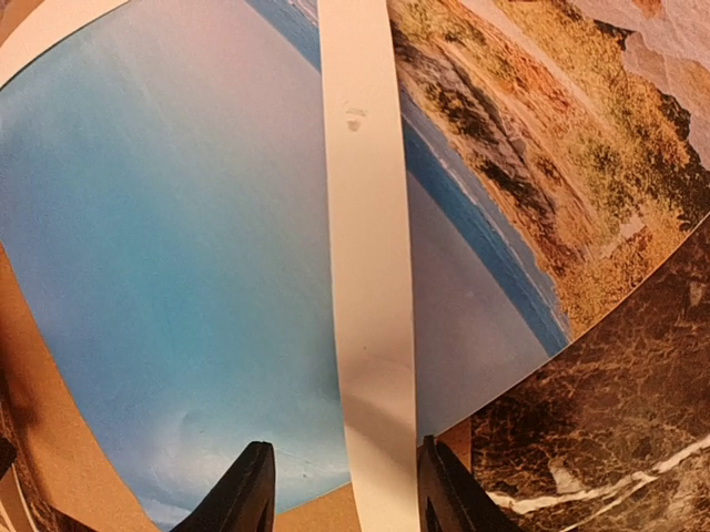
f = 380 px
Q: how far the surface at (504, 63) from the surface at (254, 508)
Use a full sentence.
A: A string stretched from the surface at (504, 63) to the surface at (254, 508) would measure 142 millimeters.
Q: Say the depth of the surface at (504, 63). Use a full sentence.
A: From the viewpoint of this photo, the surface at (504, 63) is 100 millimeters away.
Q: From where this photo was taken, how far away is the surface at (318, 479)? Use a full sentence.
A: The camera sees the surface at (318, 479) at a depth of 123 millimeters.
Q: What's the length of the vector from the surface at (617, 185) to the surface at (598, 468)? Use a full sentence.
A: As the crow flies, the surface at (617, 185) to the surface at (598, 468) is 94 millimeters.
